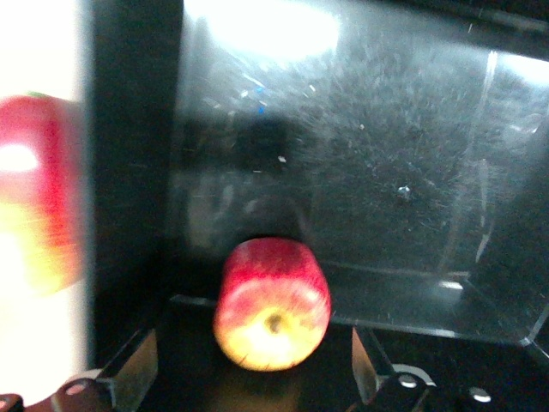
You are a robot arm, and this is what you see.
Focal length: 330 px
Q1. How wide is the apple near (273, 309), so I know how far to open the claw? Answer in millimetres. No need to be exact. Say it as you would aloud.
A1. sixty-six millimetres

Q2. So how far away from us is the apple near (273, 309) in this picture? Answer in millimetres. No need to be exact. Say it as you would aloud.
A2. one hundred eighty-four millimetres

